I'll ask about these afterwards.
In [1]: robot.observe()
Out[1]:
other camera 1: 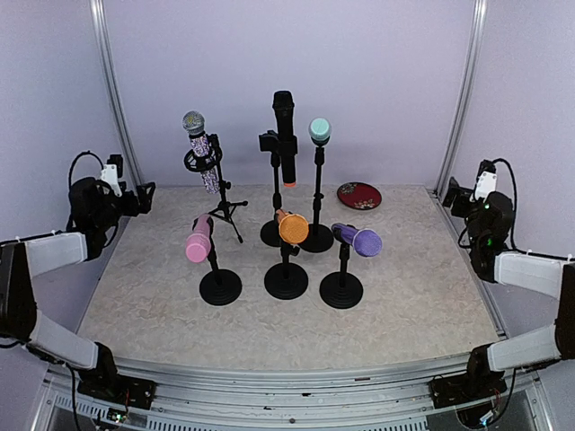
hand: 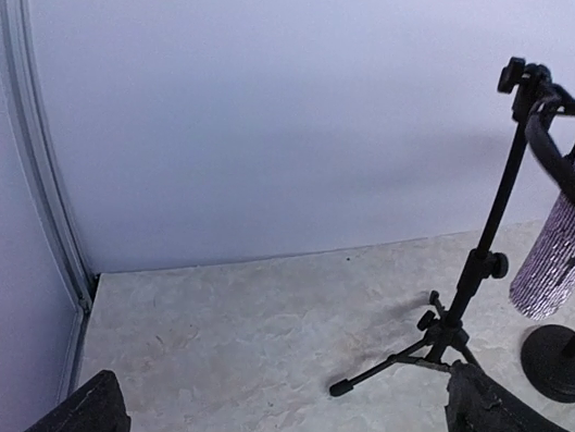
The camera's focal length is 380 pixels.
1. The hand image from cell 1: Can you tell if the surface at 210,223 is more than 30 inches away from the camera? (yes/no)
no
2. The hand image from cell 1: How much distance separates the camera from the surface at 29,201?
about 14.4 inches
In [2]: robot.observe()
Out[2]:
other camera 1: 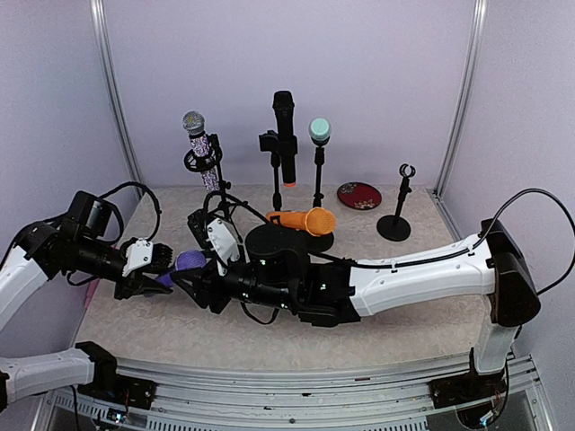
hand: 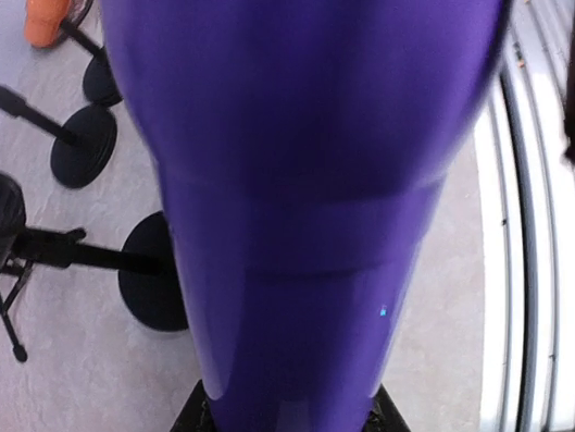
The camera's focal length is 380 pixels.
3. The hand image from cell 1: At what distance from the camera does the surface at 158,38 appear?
about 13.3 inches
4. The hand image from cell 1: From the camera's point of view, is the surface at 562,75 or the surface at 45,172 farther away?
the surface at 562,75
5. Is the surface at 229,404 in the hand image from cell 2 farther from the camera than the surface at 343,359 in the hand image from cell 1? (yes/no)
no
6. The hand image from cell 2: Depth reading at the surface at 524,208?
about 10.5 inches
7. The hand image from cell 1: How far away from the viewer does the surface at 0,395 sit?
about 9.6 inches
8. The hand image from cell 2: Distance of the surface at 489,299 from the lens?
about 10.0 inches
